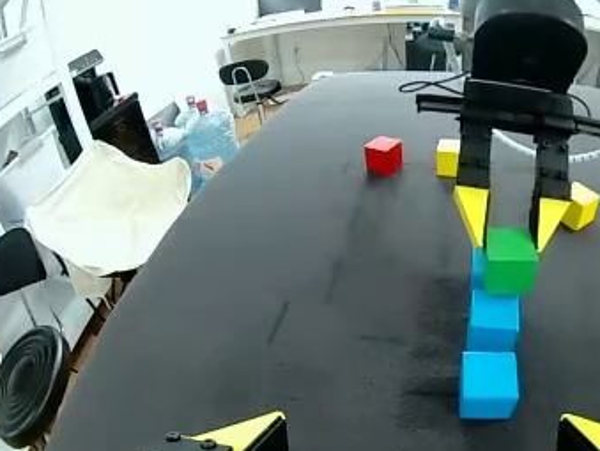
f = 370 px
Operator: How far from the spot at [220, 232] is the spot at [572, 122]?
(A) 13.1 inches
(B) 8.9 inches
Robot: (A)
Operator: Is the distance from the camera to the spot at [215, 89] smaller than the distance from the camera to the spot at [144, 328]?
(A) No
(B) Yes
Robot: (A)
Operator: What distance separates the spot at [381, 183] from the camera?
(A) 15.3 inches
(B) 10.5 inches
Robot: (A)
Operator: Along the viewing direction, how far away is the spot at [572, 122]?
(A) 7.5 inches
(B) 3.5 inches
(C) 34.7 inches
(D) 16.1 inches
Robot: (A)
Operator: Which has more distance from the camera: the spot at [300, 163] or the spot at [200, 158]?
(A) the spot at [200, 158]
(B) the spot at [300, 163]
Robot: (A)
